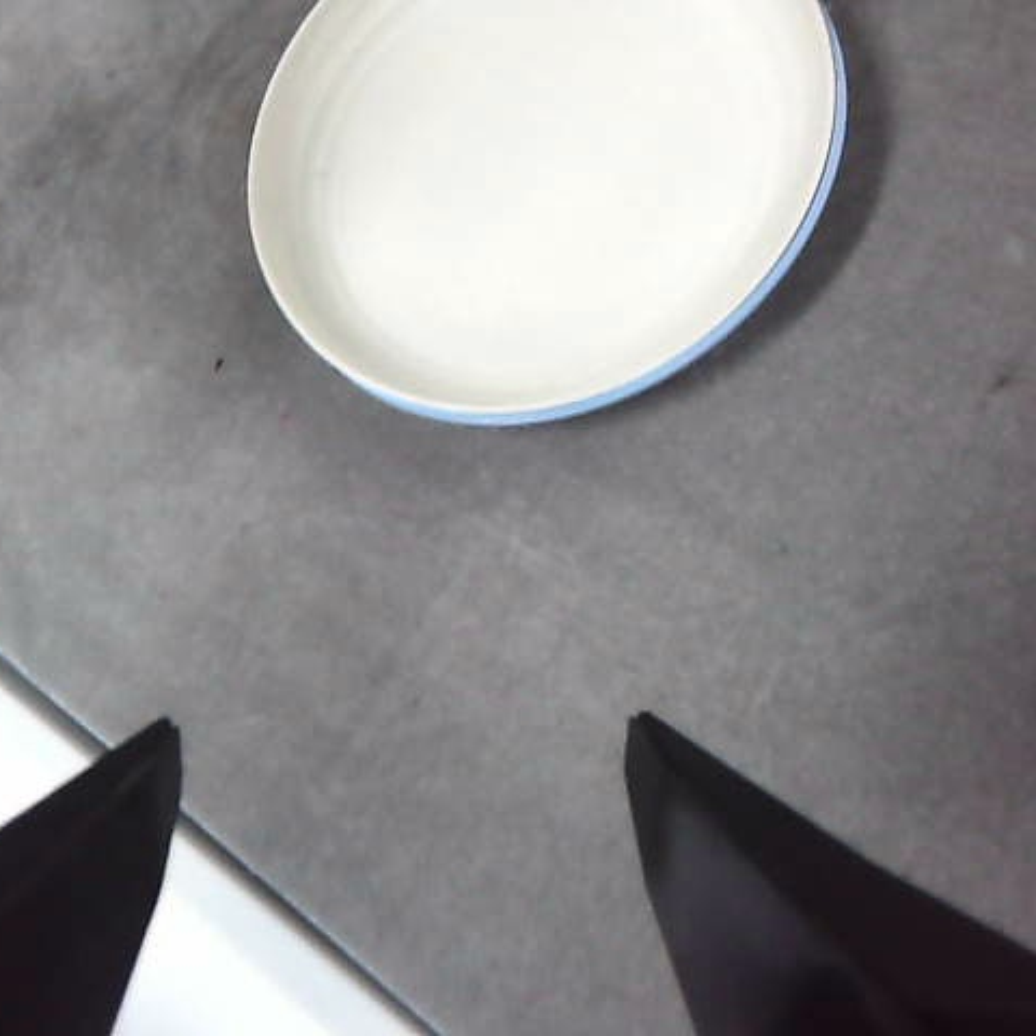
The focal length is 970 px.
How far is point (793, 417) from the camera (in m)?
0.303
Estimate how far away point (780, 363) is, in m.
0.309
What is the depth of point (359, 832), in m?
0.328
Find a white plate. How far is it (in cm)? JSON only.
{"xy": [523, 203], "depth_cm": 35.6}
